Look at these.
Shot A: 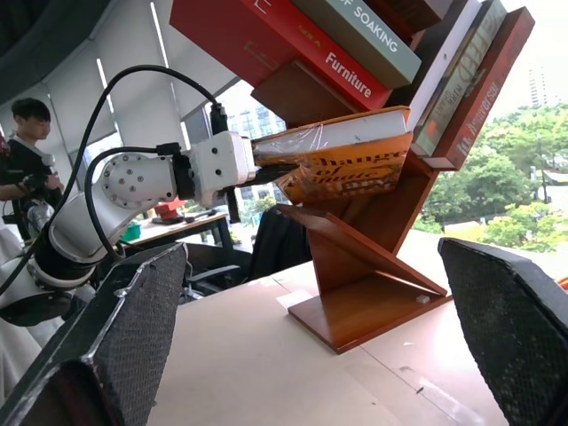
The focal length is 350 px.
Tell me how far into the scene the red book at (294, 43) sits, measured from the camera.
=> Measured from the camera, the red book at (294, 43) is 341 mm away.
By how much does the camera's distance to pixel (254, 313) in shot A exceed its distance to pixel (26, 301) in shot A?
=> The extra depth of pixel (254, 313) in shot A over pixel (26, 301) in shot A is 238 mm.
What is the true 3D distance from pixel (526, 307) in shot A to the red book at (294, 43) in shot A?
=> The distance separating pixel (526, 307) in shot A and the red book at (294, 43) in shot A is roughly 334 mm.
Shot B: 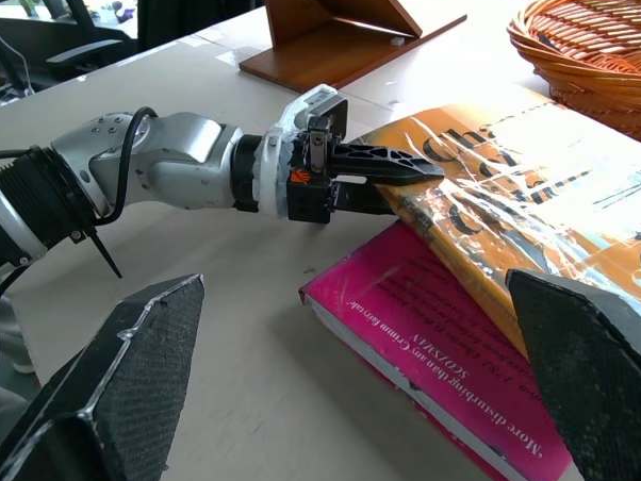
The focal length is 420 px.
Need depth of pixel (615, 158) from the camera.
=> Pixel (615, 158) appears at a camera distance of 267 mm.
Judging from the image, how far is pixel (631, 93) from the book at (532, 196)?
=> In the real scene, pixel (631, 93) and the book at (532, 196) are separated by 190 mm, point to point.
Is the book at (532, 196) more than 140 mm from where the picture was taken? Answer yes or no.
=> Yes.
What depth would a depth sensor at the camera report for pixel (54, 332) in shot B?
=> Pixel (54, 332) in shot B lies at roughly 278 mm from the camera.
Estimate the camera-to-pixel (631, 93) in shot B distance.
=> Along the camera's viewing axis, pixel (631, 93) in shot B is 343 mm out.
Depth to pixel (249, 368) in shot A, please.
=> The estimated depth of pixel (249, 368) in shot A from the camera is 439 mm.
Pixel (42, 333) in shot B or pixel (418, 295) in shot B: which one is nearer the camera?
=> Between pixel (42, 333) in shot B and pixel (418, 295) in shot B, the lens is nearest to pixel (418, 295) in shot B.
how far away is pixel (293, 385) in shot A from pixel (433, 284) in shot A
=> Going straight from pixel (433, 284) in shot A to pixel (293, 385) in shot A covers 256 mm.
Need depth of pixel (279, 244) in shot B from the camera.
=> The z-distance from the camera to pixel (279, 244) in shot B is 319 mm.
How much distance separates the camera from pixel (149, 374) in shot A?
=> From where the picture was taken, pixel (149, 374) in shot A is about 72 mm away.
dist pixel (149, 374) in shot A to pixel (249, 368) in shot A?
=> Measured in 3D, the distance from pixel (149, 374) in shot A to pixel (249, 368) in shot A is 402 mm.
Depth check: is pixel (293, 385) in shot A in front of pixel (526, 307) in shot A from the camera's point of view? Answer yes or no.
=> No.
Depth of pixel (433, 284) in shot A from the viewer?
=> The estimated depth of pixel (433, 284) in shot A from the camera is 507 mm.
